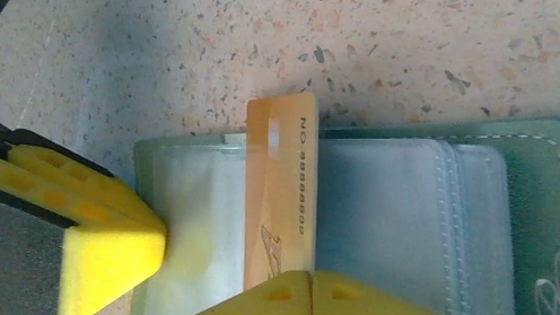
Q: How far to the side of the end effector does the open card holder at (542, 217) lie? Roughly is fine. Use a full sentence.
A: Measured left/right from the fingertips, the open card holder at (542, 217) sits 4 centimeters to the right.
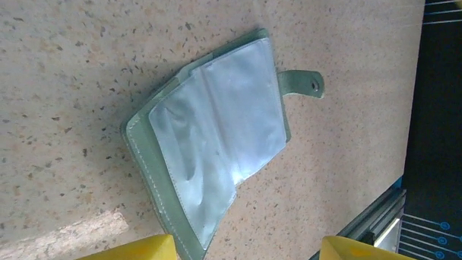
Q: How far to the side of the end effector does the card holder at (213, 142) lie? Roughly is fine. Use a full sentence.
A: Measured left/right from the fingertips, the card holder at (213, 142) sits 2 centimeters to the left.
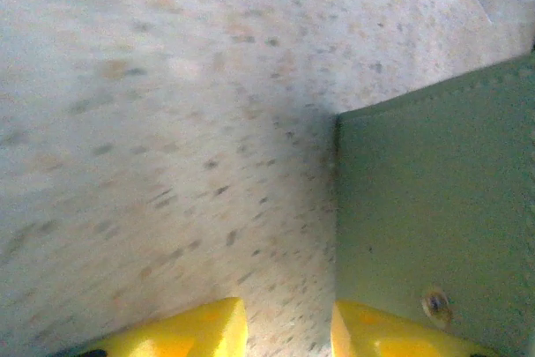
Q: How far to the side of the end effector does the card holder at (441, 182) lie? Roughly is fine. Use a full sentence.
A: Measured left/right from the fingertips, the card holder at (441, 182) sits 4 centimeters to the right.
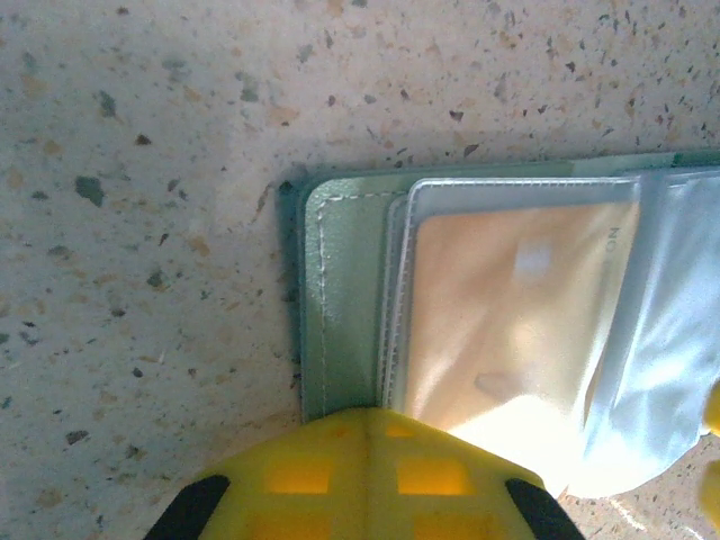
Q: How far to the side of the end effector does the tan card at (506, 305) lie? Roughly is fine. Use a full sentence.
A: Measured left/right from the fingertips, the tan card at (506, 305) sits 3 centimeters to the right.
